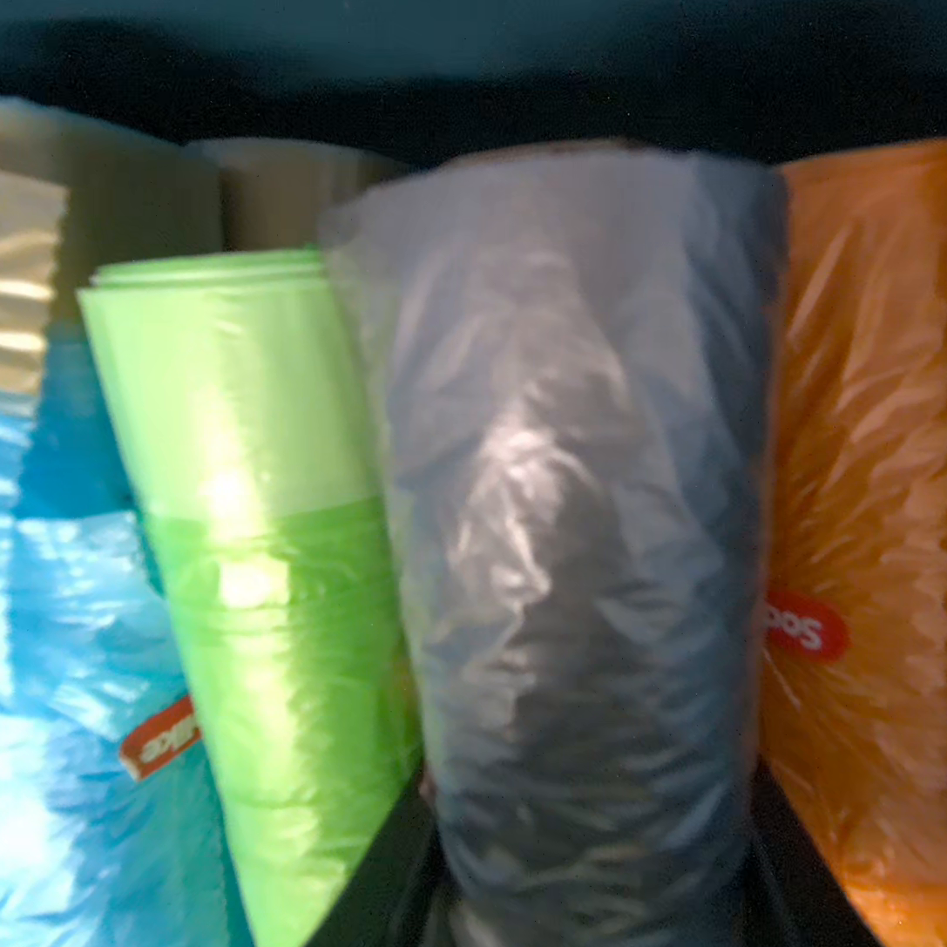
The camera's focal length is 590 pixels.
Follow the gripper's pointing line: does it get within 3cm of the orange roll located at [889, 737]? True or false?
False
